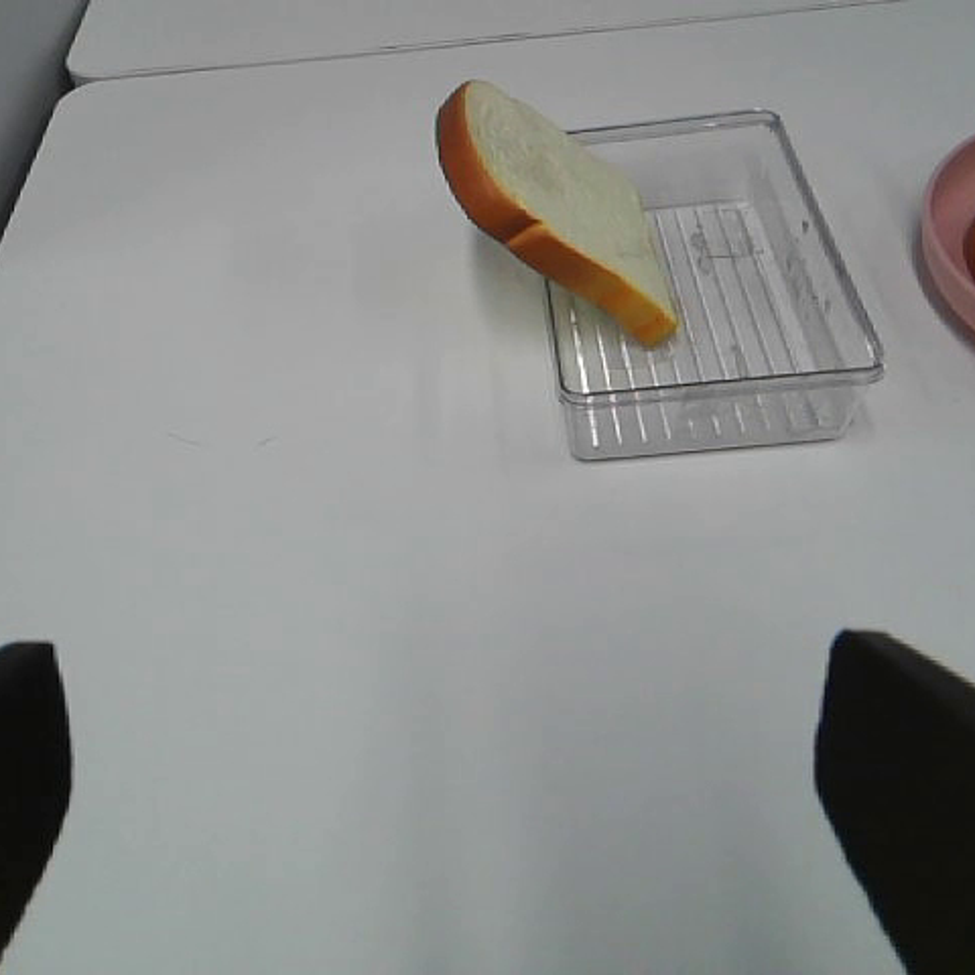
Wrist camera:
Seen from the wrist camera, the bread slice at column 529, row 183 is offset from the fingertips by 4.4 cm to the right.
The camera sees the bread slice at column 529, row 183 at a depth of 44.3 cm.
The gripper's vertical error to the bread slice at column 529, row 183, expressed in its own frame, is 2.2 cm up.
